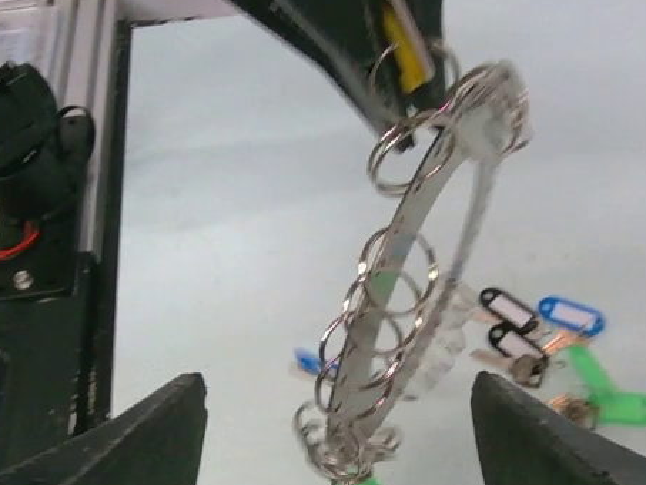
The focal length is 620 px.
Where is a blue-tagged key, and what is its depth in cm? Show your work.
Pixel: (561, 311)
Edge pixels: (539, 303), (603, 327)
Span in pixels = √((603 - 539)² + (327 - 303)²) = 68 px
Physical span ≈ 4.9 cm
Depth = focal length × physical span / span in pixels = 620 × 4.9 / 68 = 44.7 cm
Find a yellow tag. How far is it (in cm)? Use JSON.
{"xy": [405, 54], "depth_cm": 12.6}
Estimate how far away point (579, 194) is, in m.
0.517
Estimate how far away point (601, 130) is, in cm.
55.3
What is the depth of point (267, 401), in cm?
43.9
